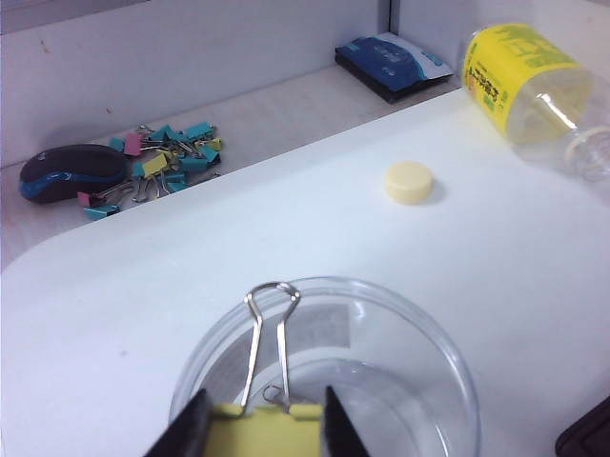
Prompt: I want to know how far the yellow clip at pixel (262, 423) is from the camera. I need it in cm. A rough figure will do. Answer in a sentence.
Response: Along the camera's viewing axis, the yellow clip at pixel (262, 423) is 10 cm out.

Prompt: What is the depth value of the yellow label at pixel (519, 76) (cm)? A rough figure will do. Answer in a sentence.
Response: The estimated depth of the yellow label at pixel (519, 76) from the camera is 30 cm.

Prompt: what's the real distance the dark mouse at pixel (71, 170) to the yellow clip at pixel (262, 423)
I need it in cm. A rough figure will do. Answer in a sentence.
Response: The distance from the dark mouse at pixel (71, 170) to the yellow clip at pixel (262, 423) is 39 cm.

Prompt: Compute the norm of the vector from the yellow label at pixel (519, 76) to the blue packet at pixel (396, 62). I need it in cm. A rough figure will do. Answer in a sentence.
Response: The Euclidean distance from the yellow label at pixel (519, 76) to the blue packet at pixel (396, 62) measures 24 cm.

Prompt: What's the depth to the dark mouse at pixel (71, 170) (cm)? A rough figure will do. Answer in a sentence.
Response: The depth of the dark mouse at pixel (71, 170) is 41 cm.

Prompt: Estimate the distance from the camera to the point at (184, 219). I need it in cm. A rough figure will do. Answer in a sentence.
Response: The depth at the point at (184, 219) is 31 cm.

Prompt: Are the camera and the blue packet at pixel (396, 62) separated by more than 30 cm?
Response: Yep

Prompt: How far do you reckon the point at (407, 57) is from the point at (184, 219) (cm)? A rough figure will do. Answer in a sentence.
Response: Going straight from the point at (407, 57) to the point at (184, 219) covers 36 cm.

